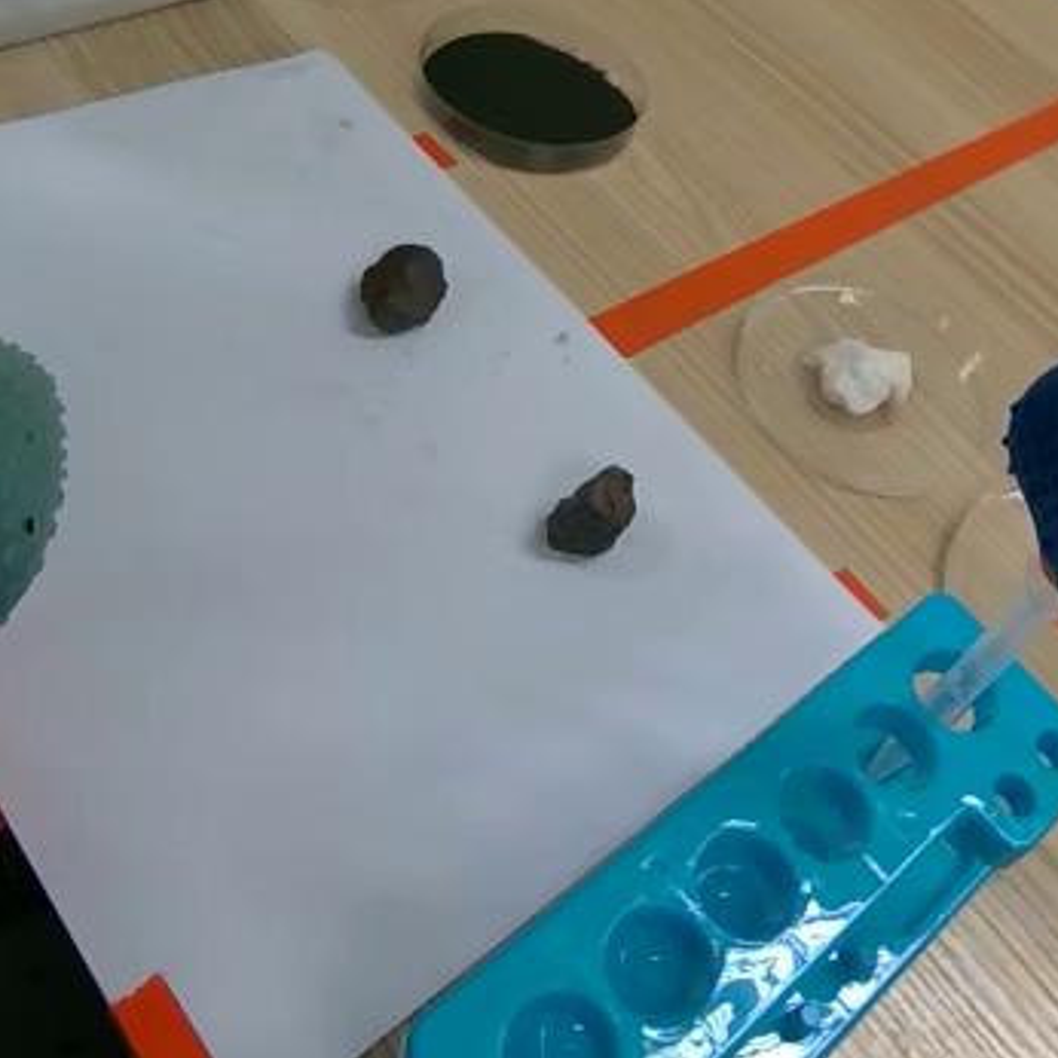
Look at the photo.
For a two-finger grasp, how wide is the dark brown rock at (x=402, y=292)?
Roughly 0.028m
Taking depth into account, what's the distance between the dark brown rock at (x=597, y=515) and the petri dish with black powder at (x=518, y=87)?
Roughly 0.204m
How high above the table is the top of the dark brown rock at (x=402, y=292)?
Roughly 0.022m
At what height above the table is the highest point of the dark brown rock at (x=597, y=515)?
Roughly 0.022m
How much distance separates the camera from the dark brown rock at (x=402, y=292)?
Roughly 0.360m
